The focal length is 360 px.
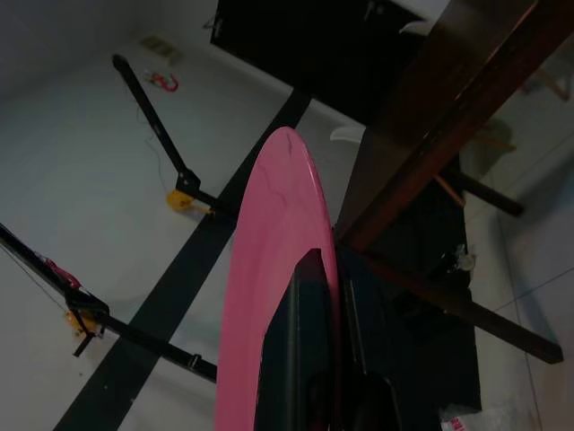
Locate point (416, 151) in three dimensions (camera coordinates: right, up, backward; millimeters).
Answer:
(210, 98, -589)

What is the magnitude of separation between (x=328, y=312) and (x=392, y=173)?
607 mm

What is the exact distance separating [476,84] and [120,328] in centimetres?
113.5

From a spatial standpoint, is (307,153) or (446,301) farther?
(446,301)

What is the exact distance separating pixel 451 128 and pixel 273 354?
0.550m

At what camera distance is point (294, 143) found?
0.476 feet

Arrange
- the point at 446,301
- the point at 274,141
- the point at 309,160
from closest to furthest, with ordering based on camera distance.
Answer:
the point at 309,160
the point at 274,141
the point at 446,301

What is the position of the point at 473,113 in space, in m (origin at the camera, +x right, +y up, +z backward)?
(0.266, 0.140, -0.518)

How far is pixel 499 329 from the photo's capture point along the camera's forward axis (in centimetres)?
94.1

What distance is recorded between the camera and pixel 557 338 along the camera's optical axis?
3.161 feet

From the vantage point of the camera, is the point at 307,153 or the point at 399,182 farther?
the point at 399,182

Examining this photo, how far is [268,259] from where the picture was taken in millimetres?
193

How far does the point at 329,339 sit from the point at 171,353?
1.185m

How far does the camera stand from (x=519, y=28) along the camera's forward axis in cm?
44.1

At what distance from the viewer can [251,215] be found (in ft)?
0.695

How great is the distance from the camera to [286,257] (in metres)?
0.172

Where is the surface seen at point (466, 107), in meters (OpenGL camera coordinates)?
(0.256, 0.148, -0.515)

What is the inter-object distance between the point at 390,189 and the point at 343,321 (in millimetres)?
607

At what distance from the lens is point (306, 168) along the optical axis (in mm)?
123

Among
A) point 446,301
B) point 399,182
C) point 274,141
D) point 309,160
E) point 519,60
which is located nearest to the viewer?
point 309,160

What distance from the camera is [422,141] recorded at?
57.5 centimetres

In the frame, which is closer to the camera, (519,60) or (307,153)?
(307,153)

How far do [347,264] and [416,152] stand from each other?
549 millimetres
